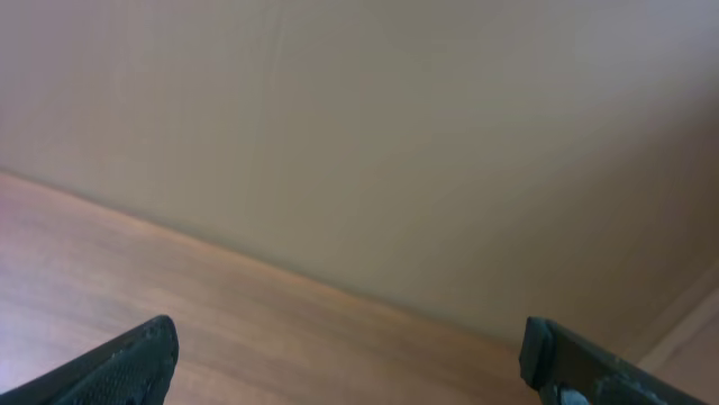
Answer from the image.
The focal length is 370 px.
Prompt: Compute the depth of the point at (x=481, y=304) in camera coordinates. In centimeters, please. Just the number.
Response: 66.2

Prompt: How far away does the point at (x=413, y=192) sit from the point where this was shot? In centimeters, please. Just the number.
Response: 58.8

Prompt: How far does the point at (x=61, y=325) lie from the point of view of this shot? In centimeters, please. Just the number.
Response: 46.3

